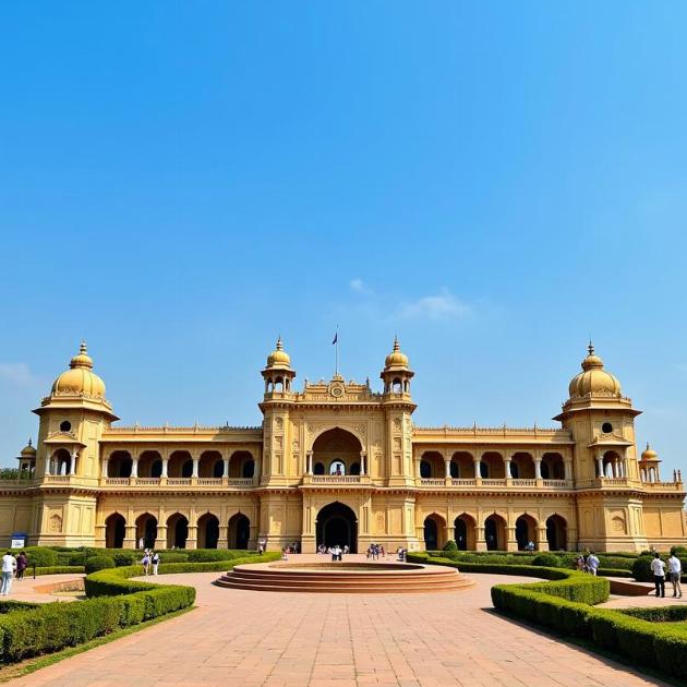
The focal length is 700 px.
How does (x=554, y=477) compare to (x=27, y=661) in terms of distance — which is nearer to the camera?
(x=27, y=661)

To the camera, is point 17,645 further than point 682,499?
No

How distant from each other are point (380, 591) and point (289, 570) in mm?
3221

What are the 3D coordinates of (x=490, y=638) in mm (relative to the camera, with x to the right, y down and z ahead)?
(2850, 5749, 13600)

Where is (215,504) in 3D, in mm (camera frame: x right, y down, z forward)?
(-8819, 11120, 47884)

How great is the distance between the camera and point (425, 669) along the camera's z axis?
34.3 feet

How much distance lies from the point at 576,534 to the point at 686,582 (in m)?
21.3

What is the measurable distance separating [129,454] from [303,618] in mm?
38397

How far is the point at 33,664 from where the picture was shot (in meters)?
10.5

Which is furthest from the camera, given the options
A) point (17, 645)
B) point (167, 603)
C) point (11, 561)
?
point (11, 561)

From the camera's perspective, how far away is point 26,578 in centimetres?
2772

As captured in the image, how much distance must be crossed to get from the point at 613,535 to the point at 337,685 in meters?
41.3

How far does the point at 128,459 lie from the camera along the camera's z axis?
52869 mm

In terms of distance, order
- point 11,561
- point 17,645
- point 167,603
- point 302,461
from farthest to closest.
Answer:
point 302,461, point 11,561, point 167,603, point 17,645

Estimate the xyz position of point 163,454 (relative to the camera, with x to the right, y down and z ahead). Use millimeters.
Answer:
(-12937, 7988, 49832)

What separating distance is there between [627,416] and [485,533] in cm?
1341

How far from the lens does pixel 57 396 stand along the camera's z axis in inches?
1898

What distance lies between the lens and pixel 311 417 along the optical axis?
47.9 m

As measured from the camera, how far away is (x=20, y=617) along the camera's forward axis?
35.6 ft

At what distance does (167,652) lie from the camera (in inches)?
455

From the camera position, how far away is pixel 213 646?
12279 mm

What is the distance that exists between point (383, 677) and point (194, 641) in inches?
177

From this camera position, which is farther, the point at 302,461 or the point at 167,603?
the point at 302,461
